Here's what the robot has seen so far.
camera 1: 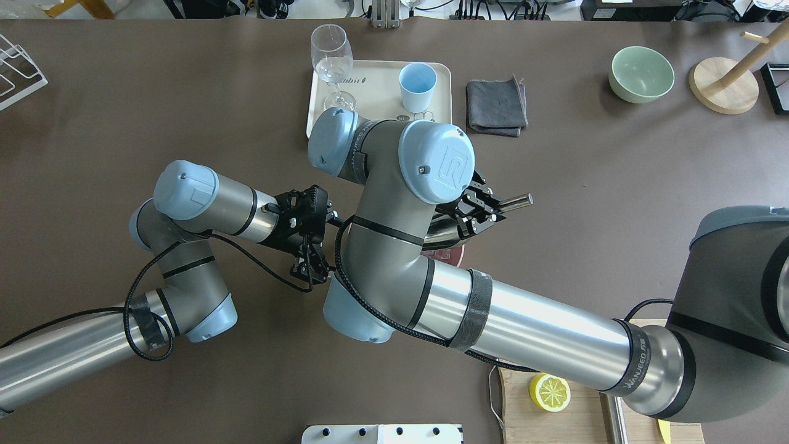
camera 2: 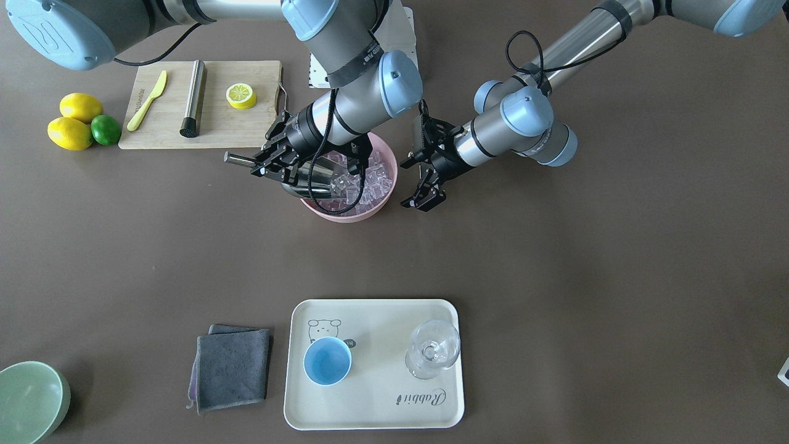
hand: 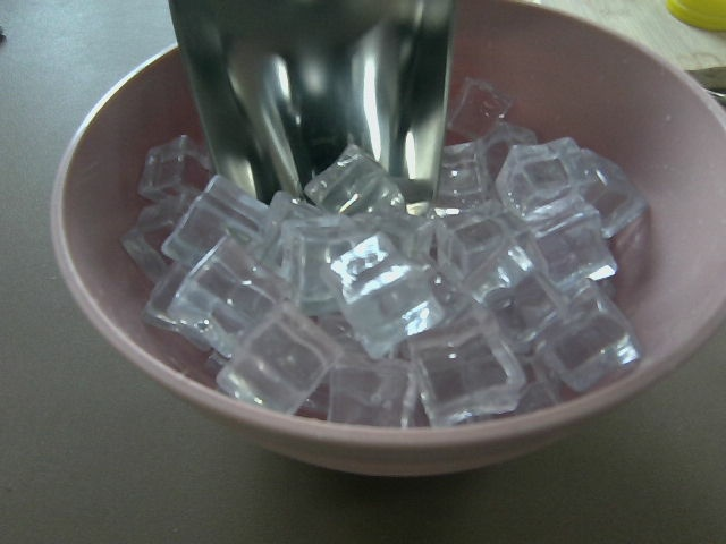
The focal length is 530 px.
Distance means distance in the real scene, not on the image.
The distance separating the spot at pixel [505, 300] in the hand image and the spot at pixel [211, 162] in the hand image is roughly 11.1 centimetres.
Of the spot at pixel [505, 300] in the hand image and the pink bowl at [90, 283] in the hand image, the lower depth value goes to the pink bowl at [90, 283] in the hand image.
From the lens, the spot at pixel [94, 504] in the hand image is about 19.0 centimetres away.
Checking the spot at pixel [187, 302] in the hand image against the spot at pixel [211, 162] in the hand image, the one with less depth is the spot at pixel [187, 302] in the hand image.
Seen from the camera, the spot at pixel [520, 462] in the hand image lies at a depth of 20.0 centimetres.
